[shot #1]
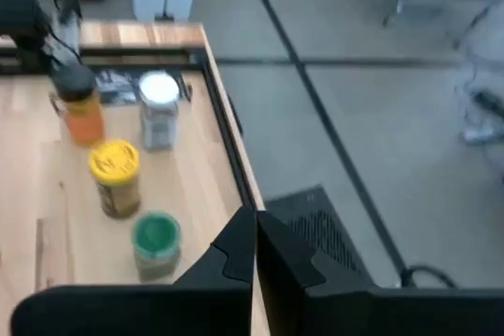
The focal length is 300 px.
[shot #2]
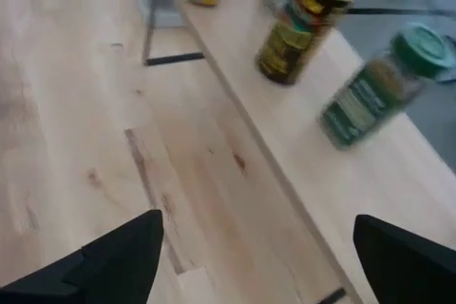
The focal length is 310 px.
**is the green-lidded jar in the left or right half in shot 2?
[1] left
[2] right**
[2]

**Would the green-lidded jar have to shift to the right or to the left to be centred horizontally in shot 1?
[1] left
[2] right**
[2]

